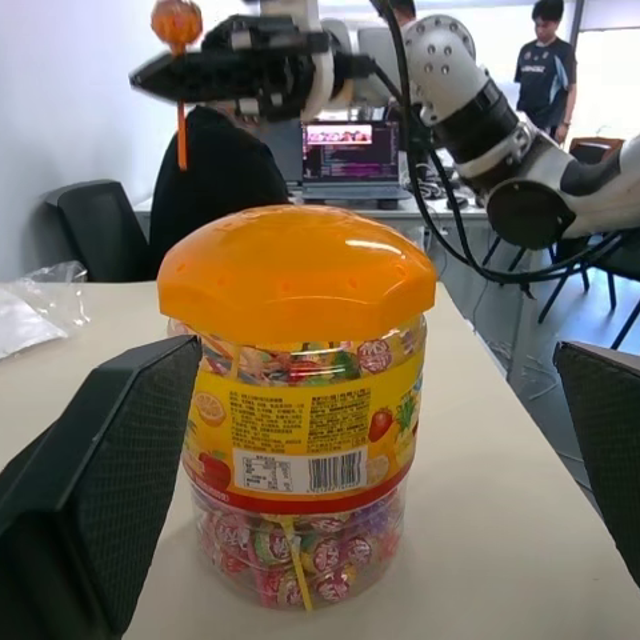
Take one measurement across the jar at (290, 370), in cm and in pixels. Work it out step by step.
Real size ~ 21.3 cm
Edge pixels: (273, 606), (302, 207)
Apparent size = sqrt((302 - 273)**2 + (606 - 207)**2) = 400 px
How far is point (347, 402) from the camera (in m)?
0.230
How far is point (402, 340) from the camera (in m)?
0.238
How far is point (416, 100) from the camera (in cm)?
37.4
